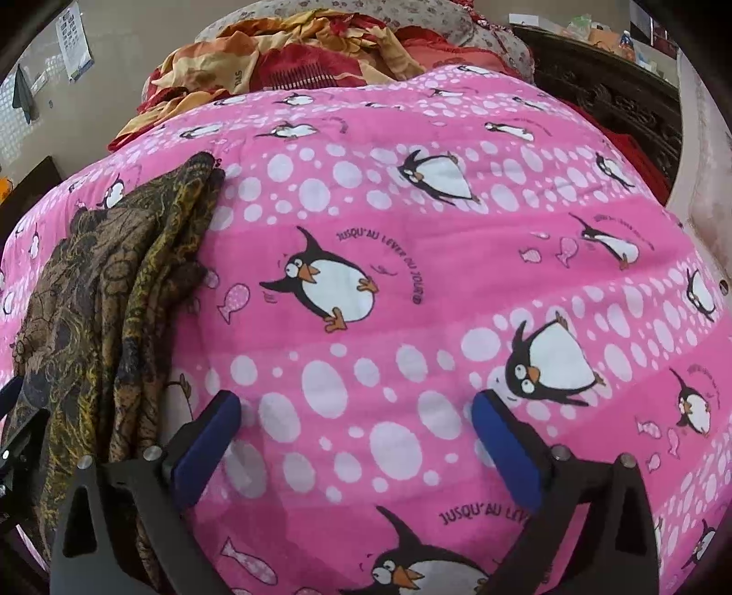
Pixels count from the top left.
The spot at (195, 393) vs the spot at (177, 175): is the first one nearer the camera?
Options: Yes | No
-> Yes
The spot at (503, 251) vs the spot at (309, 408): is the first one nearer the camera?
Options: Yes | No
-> No
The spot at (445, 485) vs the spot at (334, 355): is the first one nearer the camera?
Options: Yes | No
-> Yes
